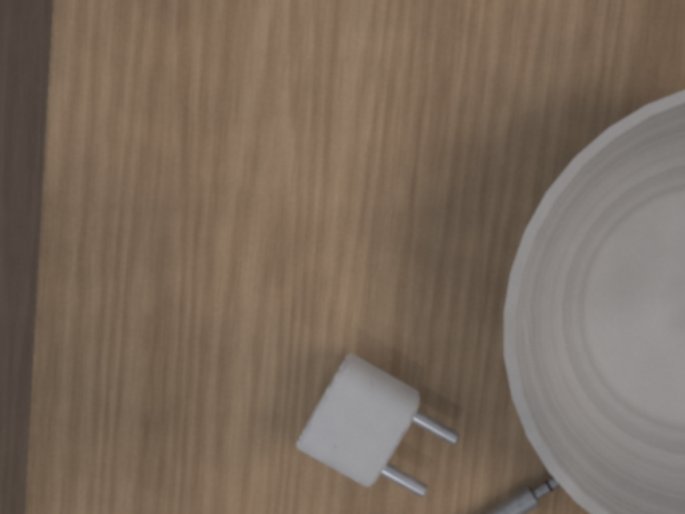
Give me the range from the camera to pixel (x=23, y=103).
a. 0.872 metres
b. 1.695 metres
a

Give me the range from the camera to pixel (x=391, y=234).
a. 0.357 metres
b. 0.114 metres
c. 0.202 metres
c

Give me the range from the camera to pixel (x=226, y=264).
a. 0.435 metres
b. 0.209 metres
b

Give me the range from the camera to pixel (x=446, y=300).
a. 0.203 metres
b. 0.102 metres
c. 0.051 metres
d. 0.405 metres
a

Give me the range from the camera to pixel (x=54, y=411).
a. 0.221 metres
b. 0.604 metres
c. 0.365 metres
a

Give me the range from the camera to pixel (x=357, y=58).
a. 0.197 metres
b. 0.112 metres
a

